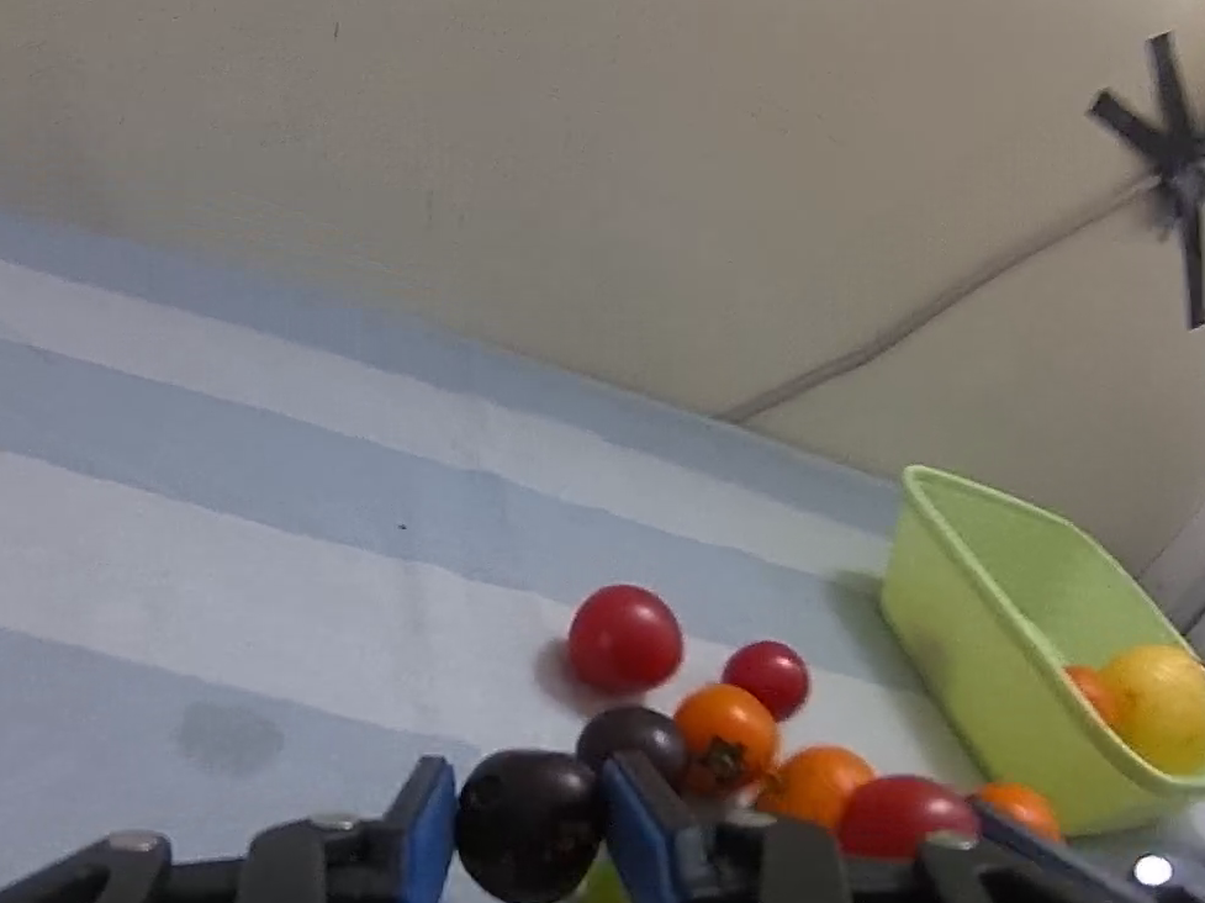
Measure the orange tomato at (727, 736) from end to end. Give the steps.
Real span ≈ 2.6 cm
Edges: (720, 685), (736, 790)
Span in pixels = √((736 - 720)² + (790 - 685)²) = 106 px
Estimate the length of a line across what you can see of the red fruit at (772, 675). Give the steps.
Real span ≈ 2.5 cm
Edges: (737, 650), (806, 700)
Span in pixels = √((806 - 737)² + (700 - 650)²) = 85 px
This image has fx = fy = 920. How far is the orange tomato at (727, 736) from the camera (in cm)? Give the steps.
Distance = focal length · real span / span in pixels = 920 · 2.6 / 106 = 22.6 cm
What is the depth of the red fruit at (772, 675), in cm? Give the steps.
Distance = focal length · real span / span in pixels = 920 · 2.5 / 85 = 27.1 cm
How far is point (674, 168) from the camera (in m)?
0.371
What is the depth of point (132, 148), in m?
0.319
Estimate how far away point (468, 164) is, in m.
0.355
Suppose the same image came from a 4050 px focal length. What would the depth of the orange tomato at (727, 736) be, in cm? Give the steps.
Distance = focal length · real span / span in pixels = 4050 · 2.6 / 106 = 99.3 cm
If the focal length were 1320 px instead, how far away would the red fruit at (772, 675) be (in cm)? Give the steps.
Distance = focal length · real span / span in pixels = 1320 · 2.5 / 85 = 38.8 cm
